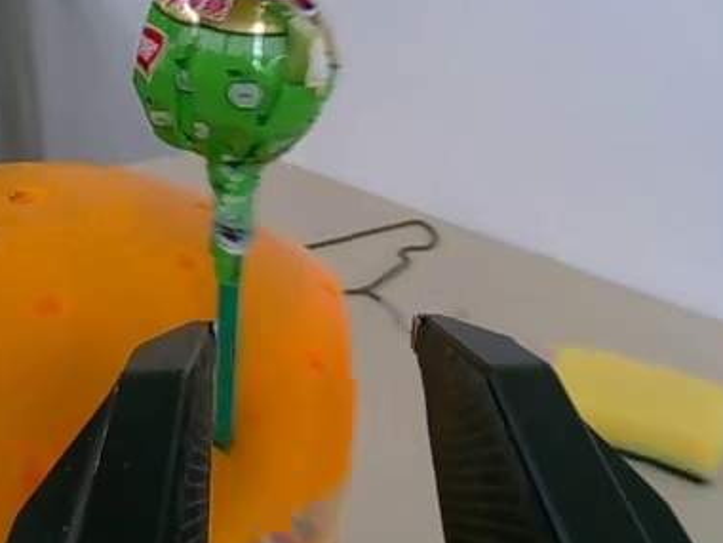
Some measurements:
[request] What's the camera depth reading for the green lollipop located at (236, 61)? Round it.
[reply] Close to 11 cm.
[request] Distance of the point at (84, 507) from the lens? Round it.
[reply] Looks like 6 cm.
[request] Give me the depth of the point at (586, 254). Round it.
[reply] Somewhere near 64 cm.
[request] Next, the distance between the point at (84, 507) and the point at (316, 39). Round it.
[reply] That's roughly 8 cm.
